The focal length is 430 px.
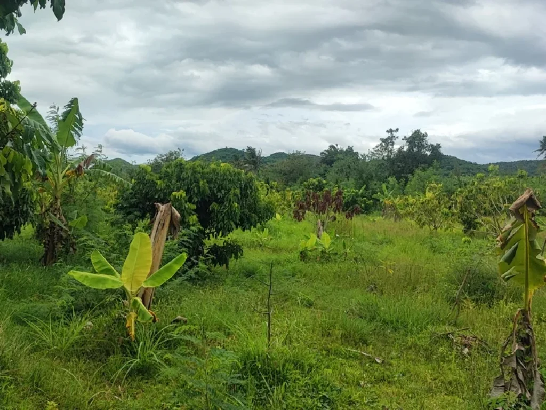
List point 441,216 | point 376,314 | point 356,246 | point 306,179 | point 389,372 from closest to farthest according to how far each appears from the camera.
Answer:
point 389,372 < point 376,314 < point 356,246 < point 441,216 < point 306,179

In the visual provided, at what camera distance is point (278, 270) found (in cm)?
709

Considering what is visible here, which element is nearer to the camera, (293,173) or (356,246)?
(356,246)

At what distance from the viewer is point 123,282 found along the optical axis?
396 centimetres

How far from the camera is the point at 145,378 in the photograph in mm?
3549

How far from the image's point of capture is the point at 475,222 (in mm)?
11461

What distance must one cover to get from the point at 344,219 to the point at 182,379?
9.04m

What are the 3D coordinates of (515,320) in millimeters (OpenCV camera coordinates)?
(1753, 835, 3129)

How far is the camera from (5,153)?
304cm

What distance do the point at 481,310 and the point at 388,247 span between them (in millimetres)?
4571

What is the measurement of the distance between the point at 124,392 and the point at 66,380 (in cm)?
44

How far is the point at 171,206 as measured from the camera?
15.8 ft

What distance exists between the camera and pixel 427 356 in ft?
13.5

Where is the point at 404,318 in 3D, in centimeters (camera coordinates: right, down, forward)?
(147, 127, 484)

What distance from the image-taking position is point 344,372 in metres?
3.73

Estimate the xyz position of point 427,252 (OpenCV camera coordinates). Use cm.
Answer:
(328, 100, 915)

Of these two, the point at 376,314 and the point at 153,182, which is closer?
the point at 376,314

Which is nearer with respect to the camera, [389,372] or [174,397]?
[174,397]

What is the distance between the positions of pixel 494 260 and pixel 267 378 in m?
4.56

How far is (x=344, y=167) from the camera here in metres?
32.9

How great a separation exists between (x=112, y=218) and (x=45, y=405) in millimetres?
4283

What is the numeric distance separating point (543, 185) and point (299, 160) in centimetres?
2986

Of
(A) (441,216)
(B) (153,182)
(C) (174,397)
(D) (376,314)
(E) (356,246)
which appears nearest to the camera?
(C) (174,397)
